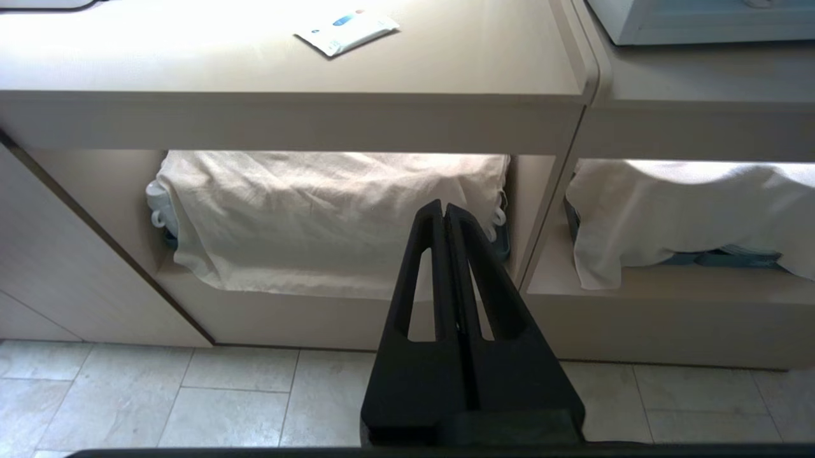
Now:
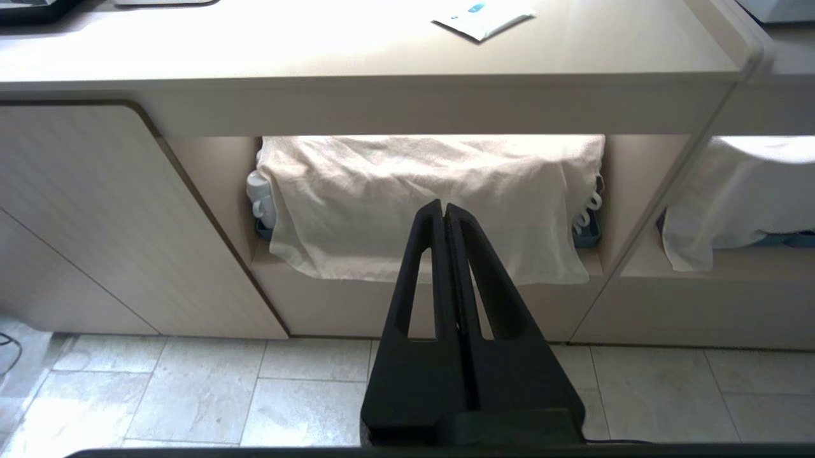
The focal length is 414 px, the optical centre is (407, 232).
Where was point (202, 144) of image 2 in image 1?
[84, 155]
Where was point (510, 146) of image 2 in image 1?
[411, 159]
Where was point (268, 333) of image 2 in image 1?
[192, 342]
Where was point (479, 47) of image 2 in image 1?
[330, 63]
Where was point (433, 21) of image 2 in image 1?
[294, 35]
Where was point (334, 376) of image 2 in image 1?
[257, 386]
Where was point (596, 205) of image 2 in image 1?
[500, 220]
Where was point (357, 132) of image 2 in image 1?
[214, 148]
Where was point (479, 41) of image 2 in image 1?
[330, 56]
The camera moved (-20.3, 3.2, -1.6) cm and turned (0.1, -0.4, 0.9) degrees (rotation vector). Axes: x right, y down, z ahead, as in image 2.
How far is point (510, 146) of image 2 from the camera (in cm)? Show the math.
Same point in image 1: (411, 159)
Lens distortion: small
Without the rotation = (411, 159) rotated by (-0.1, 0.4, -0.9) degrees = (413, 160)
Disparity in x = 413 − 510 = -97 px
Pixels from centre = 413 − 407 = 6 px
Depth = (focal length × move right − pixels from centre × move ahead) ÷ disparity = (414 × (-20.3) − 6 × (-1.6)) ÷ (-97) = (-8404.2 − (-9.6)) ÷ (-97) = -8394.6 ÷ (-97) = 86.5 cm
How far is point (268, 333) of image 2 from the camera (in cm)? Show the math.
Same point in image 1: (192, 342)
Lens distortion: small
Without the rotation = (192, 342) rotated by (-0.1, 0.4, -0.9) degrees = (197, 346)
Disparity in x = 197 − 268 = -71 px
Pixels from centre = 197 − 407 = -210 px
Depth = (focal length × move right − pixels from centre × move ahead) ÷ disparity = (414 × (-20.3) − (-210) × (-1.6)) ÷ (-71) = (-8404.2 − 336) ÷ (-71) = -8740.2 ÷ (-71) = 123.1 cm
